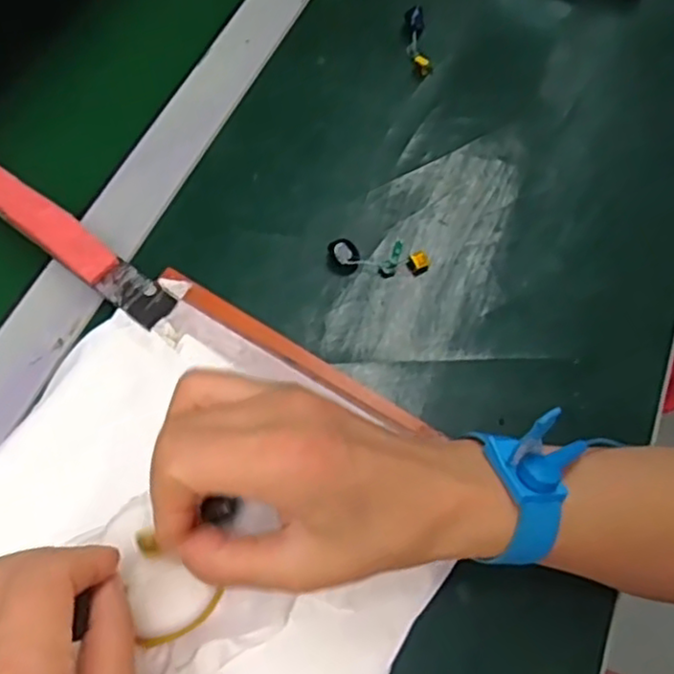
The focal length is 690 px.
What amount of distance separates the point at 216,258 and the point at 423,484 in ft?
0.62

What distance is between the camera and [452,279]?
0.40 metres

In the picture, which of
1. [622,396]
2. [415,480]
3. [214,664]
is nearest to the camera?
[415,480]

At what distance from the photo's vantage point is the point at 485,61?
0.47 m

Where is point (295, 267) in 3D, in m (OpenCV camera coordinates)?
(-0.024, -0.040, 0.395)

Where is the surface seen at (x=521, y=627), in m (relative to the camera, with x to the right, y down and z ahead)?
(0.083, 0.131, 0.319)

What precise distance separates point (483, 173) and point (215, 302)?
18.1cm

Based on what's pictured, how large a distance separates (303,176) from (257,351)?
0.12m

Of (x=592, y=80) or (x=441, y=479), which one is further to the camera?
(x=592, y=80)

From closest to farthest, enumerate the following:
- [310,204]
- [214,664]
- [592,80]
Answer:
[214,664] < [310,204] < [592,80]

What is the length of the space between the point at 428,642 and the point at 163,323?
20.3cm

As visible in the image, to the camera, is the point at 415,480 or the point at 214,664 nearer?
the point at 415,480

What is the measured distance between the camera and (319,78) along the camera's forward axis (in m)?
0.46

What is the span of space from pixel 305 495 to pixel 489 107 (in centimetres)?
30.8

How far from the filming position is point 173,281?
37.9 centimetres

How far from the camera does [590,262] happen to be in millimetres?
405

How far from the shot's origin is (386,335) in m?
0.38

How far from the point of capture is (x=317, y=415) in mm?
259

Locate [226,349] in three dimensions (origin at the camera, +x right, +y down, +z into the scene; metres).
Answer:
(-0.059, 0.007, 0.364)

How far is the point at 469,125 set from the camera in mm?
439

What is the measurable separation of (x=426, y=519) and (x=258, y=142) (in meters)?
0.26

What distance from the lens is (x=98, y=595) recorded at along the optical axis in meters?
0.25

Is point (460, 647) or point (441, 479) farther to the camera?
point (460, 647)
